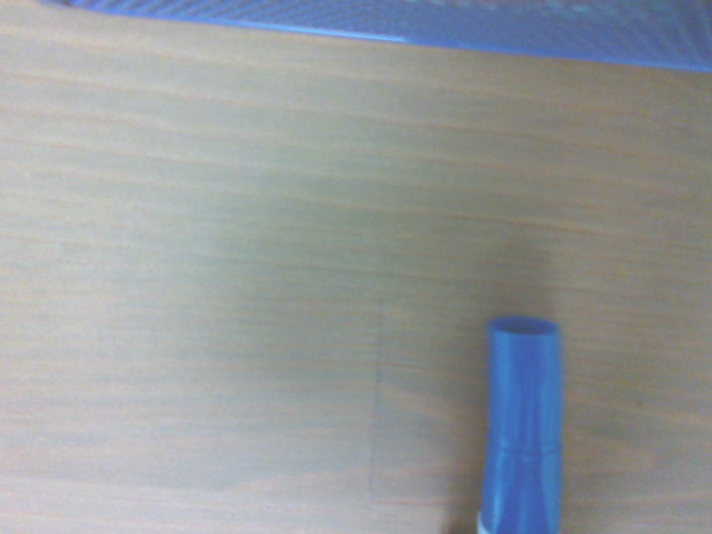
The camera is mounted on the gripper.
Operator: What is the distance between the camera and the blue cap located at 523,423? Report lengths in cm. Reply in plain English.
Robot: The blue cap located at 523,423 appears at a camera distance of 12.9 centimeters.
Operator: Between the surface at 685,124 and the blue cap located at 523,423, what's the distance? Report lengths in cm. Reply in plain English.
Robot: The Euclidean distance from the surface at 685,124 to the blue cap located at 523,423 measures 6.3 centimeters.
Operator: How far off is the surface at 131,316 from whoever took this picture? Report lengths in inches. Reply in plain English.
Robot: The depth of the surface at 131,316 is 5.4 inches.
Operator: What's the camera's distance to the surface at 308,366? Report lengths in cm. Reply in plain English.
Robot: From where the picture was taken, the surface at 308,366 is about 13.7 centimeters away.
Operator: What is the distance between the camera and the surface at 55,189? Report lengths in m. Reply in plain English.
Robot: Relative to the camera, the surface at 55,189 sits at a depth of 0.131 meters.
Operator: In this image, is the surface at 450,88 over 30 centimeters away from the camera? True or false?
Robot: false
